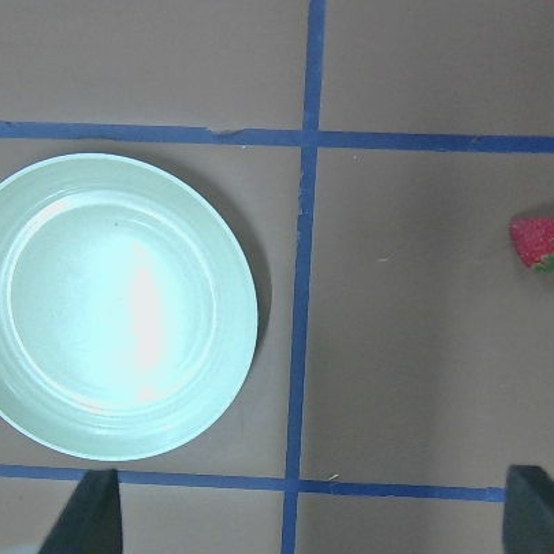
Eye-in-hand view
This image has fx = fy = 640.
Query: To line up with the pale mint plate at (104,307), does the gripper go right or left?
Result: left
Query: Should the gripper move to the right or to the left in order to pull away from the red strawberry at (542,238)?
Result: left
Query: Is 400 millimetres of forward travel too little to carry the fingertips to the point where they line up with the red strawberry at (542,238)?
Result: No
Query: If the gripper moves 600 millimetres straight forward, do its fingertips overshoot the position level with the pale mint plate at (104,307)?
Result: Yes
